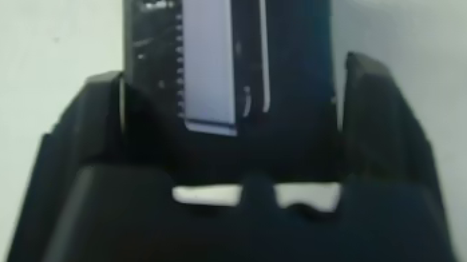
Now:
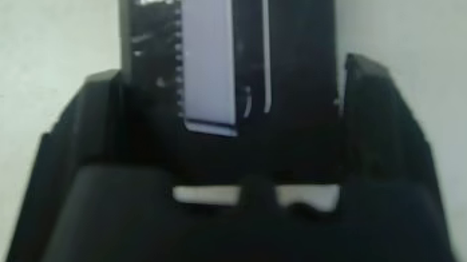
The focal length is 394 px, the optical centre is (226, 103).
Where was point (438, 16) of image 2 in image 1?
[425, 11]
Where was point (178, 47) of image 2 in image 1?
moved
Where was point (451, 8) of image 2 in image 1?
[436, 5]
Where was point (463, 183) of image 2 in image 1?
[433, 118]
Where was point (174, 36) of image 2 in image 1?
moved
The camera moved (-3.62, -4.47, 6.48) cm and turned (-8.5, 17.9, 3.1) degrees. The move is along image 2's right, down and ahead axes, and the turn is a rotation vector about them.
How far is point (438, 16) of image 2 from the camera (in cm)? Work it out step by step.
In image 1: (425, 11)
Lens distortion: small
Without the rotation = (425, 11) rotated by (8.5, -17.9, -3.1) degrees = (287, -48)
Disparity in x = 287 - 438 = -151 px
Pixels from centre = 287 - 226 = 61 px
Depth = (focal length * move right - pixels from centre * move ahead) / disparity = (394 * (-3.62) - 61 * 6.48) / (-151) = (-1426.28 - 395.28) / (-151) = -1821.56 / (-151) = 12.1 cm
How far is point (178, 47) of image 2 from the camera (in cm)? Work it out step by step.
In image 1: it moved, so can't triangulate
Depth by eye ~ 9.8 cm
